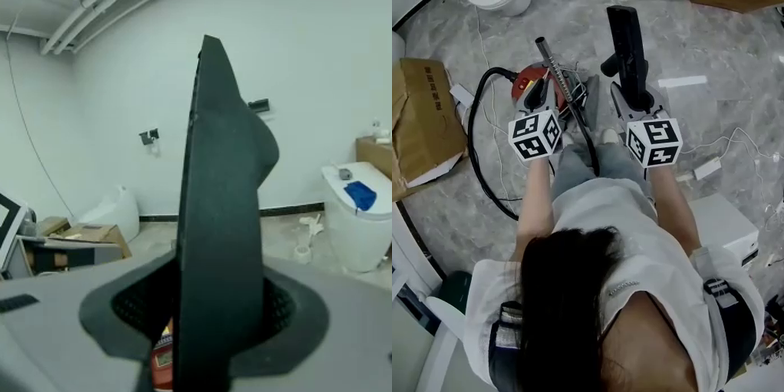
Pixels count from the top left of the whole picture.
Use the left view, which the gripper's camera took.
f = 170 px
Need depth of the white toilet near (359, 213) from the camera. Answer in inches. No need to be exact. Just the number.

24

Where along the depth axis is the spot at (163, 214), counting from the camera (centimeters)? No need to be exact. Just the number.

207

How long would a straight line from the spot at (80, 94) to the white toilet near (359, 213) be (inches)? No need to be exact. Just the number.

114

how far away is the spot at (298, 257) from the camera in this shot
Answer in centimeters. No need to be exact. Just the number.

99

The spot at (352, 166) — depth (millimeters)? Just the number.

926

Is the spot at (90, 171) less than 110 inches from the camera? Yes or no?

Yes.

